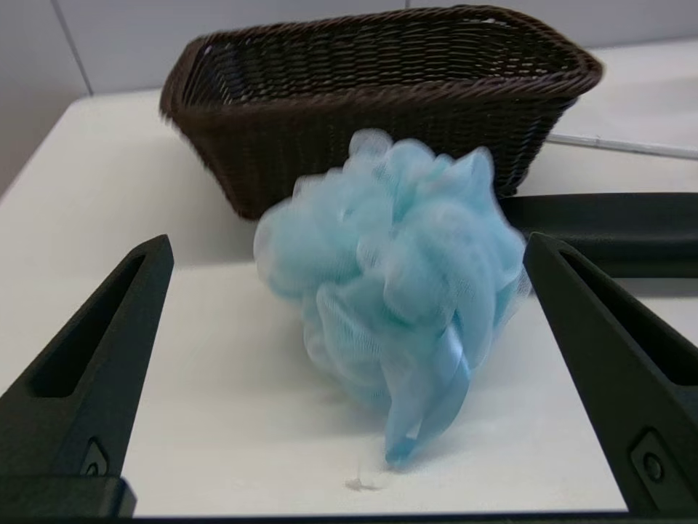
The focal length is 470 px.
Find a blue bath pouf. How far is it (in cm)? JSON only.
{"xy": [392, 284], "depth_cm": 21.1}
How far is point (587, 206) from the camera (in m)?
0.323
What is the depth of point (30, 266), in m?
0.373
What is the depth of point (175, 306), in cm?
33.0
